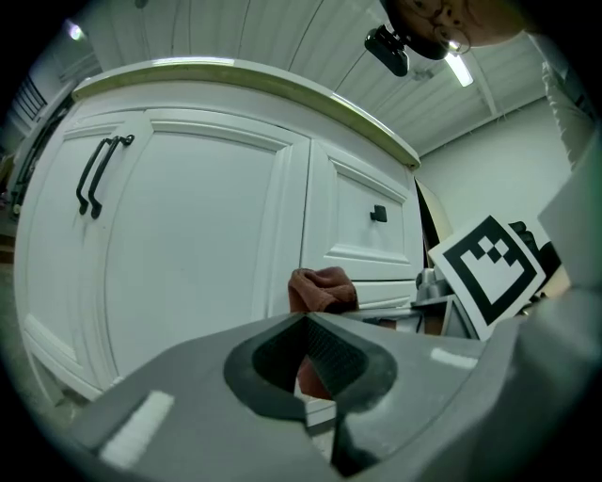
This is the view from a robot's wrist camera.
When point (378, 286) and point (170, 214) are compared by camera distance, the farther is point (378, 286).
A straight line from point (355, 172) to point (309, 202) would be 4.8 inches long.
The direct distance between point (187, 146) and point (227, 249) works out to 6.1 inches.
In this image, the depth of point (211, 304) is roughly 5.2 inches.
